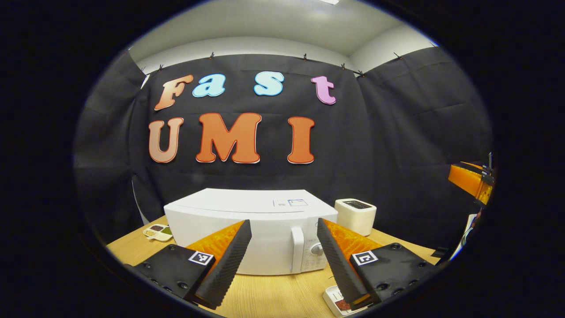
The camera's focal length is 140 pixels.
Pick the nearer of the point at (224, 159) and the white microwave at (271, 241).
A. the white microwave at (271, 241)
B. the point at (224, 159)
A
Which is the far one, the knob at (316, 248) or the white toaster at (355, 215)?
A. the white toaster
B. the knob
A
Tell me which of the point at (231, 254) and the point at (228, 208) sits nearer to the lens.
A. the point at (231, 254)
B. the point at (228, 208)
A
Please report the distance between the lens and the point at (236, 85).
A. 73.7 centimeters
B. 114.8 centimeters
A
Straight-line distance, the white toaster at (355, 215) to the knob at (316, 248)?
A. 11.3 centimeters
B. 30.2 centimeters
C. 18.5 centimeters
B
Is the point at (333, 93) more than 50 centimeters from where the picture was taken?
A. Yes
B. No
A
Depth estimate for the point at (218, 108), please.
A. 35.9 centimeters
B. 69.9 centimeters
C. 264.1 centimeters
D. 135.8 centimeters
B
